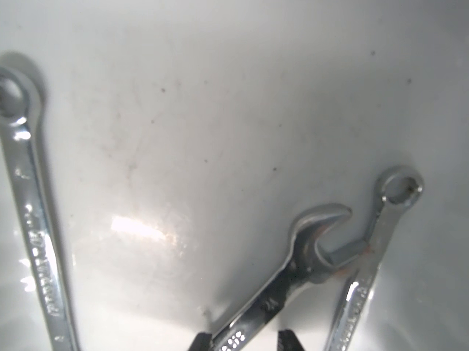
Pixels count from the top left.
The side of the gripper that the wrench at (x=272, y=296) is on is the right.
The gripper's remaining advance to be level with the wrench at (x=272, y=296) is 0.7 centimetres.
